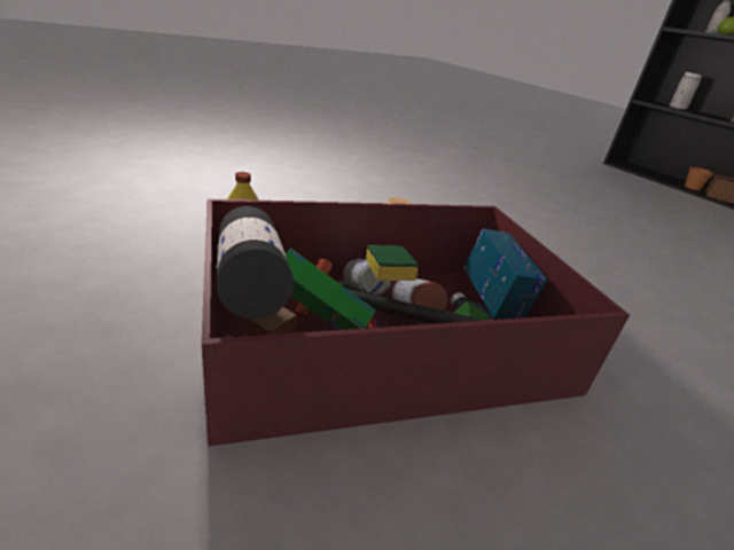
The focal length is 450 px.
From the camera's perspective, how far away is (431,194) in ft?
4.910

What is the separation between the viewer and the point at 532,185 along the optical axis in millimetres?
1754

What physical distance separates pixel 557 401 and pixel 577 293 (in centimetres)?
18.2

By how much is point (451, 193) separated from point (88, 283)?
111.4 cm

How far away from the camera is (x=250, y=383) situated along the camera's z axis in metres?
0.531

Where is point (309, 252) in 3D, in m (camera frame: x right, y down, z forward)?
(-0.118, -0.046, 0.910)

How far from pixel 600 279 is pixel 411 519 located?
2.827ft

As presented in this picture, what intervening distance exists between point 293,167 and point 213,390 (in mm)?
1123

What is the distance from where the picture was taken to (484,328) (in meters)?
0.592

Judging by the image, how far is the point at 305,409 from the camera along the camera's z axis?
58.1cm

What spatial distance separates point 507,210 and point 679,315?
0.594m

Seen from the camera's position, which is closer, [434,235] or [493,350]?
[493,350]

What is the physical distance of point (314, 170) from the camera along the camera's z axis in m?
1.535

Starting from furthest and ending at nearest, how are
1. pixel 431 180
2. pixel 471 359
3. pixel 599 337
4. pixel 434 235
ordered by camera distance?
pixel 431 180, pixel 434 235, pixel 599 337, pixel 471 359

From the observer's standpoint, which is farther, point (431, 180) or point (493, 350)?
point (431, 180)

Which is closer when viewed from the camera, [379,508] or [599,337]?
[379,508]

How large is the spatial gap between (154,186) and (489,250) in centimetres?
92.3

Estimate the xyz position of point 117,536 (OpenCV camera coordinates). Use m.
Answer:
(-0.259, 0.272, 0.464)

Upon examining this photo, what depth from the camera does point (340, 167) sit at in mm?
1595

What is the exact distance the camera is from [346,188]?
142.8cm

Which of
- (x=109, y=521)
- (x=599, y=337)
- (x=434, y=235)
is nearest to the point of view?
(x=109, y=521)

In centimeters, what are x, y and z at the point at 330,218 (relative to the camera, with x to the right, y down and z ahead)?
(-7.1, -11.2, 88.2)

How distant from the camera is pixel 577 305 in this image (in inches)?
29.66
